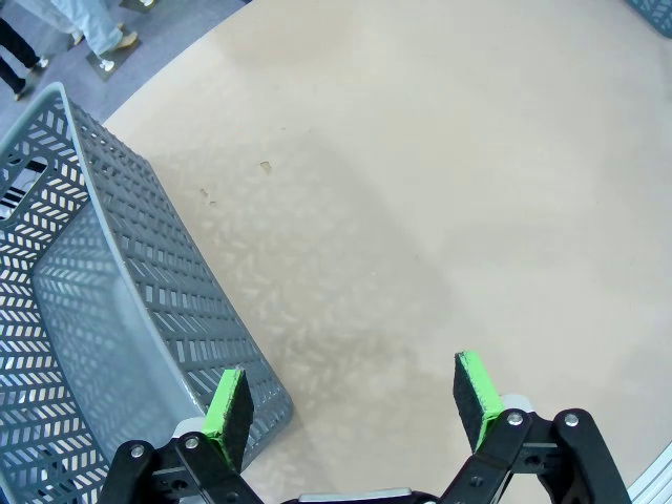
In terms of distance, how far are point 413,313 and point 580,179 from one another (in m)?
0.172

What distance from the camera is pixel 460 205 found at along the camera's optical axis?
269mm

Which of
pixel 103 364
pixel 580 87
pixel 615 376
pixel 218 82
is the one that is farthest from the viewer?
pixel 218 82

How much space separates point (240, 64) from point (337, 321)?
10.11 inches

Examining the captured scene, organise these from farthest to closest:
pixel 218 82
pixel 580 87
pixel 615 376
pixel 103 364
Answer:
1. pixel 218 82
2. pixel 103 364
3. pixel 580 87
4. pixel 615 376

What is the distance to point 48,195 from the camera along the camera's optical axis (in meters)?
0.285

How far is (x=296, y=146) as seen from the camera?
30.2 centimetres

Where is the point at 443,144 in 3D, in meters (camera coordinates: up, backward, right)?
(0.084, -0.279, 0.084)

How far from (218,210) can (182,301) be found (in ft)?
0.368

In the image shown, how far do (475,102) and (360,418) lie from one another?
0.261 metres

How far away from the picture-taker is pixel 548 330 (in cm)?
24.1

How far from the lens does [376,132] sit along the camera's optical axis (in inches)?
11.46

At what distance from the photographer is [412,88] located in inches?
11.53

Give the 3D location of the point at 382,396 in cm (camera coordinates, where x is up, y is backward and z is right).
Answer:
(-10.2, -25.5, 3.4)

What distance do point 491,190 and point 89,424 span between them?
16.44 inches

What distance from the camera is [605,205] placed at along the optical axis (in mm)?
247

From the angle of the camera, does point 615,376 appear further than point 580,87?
No

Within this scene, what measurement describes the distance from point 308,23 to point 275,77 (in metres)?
0.070

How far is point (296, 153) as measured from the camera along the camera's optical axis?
30.0cm

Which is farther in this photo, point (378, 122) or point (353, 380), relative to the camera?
point (378, 122)

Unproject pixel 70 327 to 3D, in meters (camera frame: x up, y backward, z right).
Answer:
(-0.074, -0.311, -0.263)

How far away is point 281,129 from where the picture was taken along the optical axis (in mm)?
307

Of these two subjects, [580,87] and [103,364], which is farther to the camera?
[103,364]
